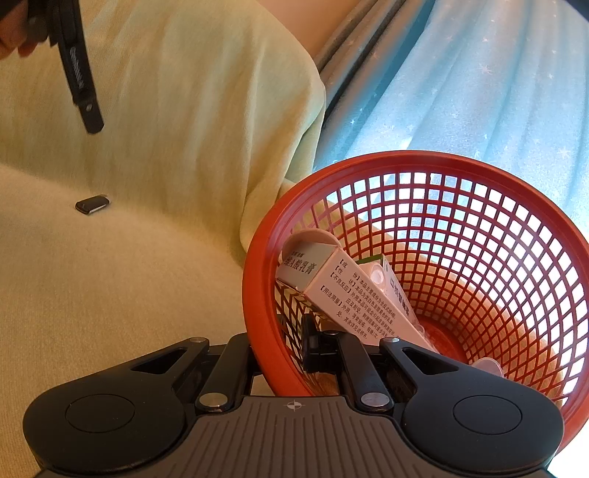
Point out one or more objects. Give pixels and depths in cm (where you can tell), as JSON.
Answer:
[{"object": "pale blue star-patterned curtain", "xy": [479, 92], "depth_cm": 39.7}, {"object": "red mesh basket", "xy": [434, 162]}, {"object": "white medicine box", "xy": [346, 291]}]

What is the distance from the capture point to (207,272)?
0.352 metres

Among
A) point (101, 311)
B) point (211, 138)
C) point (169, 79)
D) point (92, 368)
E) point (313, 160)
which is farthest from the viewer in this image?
point (313, 160)

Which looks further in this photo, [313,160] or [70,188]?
[313,160]

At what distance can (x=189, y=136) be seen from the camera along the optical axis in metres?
0.371

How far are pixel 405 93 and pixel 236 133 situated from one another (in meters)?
0.359

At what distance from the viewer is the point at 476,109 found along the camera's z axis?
0.409m

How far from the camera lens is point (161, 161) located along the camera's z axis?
0.368 m

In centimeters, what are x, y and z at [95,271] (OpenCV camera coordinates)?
(-19.3, 1.2, 20.6)

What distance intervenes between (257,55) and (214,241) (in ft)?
1.097

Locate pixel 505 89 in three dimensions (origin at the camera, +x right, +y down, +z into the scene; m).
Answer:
(0.431, -0.356, 0.366)

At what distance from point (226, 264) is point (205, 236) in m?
0.085

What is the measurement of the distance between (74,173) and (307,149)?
41.1 cm

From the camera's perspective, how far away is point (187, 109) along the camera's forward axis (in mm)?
347

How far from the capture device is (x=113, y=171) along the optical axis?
0.325 metres

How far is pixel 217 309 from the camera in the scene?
11.23 inches

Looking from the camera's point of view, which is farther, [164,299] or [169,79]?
[169,79]

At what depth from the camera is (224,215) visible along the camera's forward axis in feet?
1.550
